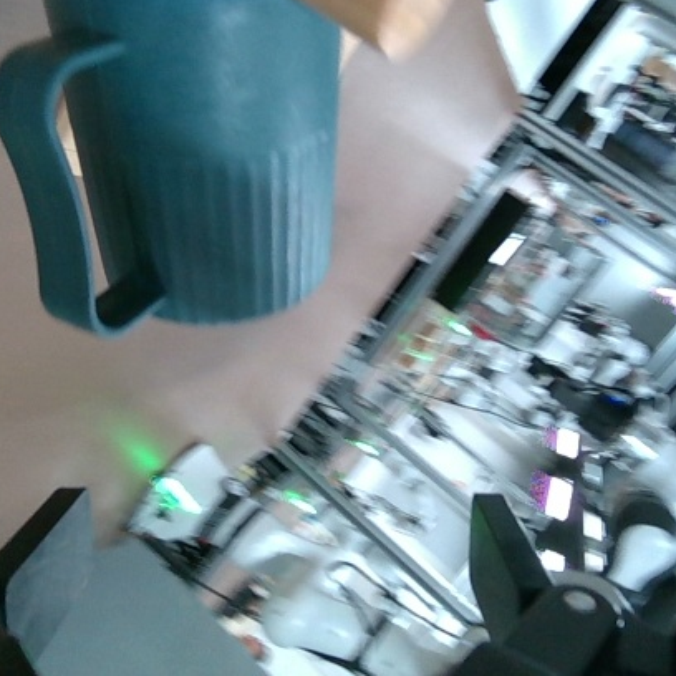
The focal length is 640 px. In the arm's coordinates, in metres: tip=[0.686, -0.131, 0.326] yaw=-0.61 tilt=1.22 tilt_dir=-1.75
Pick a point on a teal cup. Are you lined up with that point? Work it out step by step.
Teal cup: pixel (194, 75)
Where the gripper would land if lowered straight down: left of the picture
Gap right in the picture ~ 0.060 m
Gap up in the picture ~ 0.061 m
Picture right, in the arm's axes = (cos(yaw), sin(yaw)) = (cos(-0.61), sin(-0.61)) = (0.820, -0.573)
Picture up, in the arm's axes = (-sin(yaw), cos(yaw)) = (0.573, 0.820)
Move = gap right * picture right + gap up * picture up = 0.060 * (0.820, -0.573) + 0.061 * (0.573, 0.820) = (0.084, 0.016) m
Target = tip + move = (0.686, -0.131) + (0.084, 0.016) = (0.770, -0.115) m
Length of the move = sqrt(0.084**2 + 0.016**2) = 0.086 m
Lined up (within 0.02 m)? 0.086 >= 0.02, so no
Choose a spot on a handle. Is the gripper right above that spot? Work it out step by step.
Handle: pixel (28, 80)
Where the gripper would land if lowered straight down: left of the picture
Gap right in the picture ~ 0.030 m
Gap up in the picture ~ 0.070 m
Picture right, in the arm's axes = (cos(yaw), sin(yaw)) = (cos(-0.61), sin(-0.61)) = (0.820, -0.573)
Picture up, in the arm's axes = (-sin(yaw), cos(yaw)) = (0.573, 0.820)
Move = gap right * picture right + gap up * picture up = 0.030 * (0.820, -0.573) + 0.070 * (0.573, 0.820) = (0.065, 0.040) m
Target = tip + move = (0.686, -0.131) + (0.065, 0.040) = (0.751, -0.091) m
Length of the move = sqrt(0.065**2 + 0.040**2) = 0.076 m
Lined up (within 0.02 m)? 0.076 >= 0.02, so no
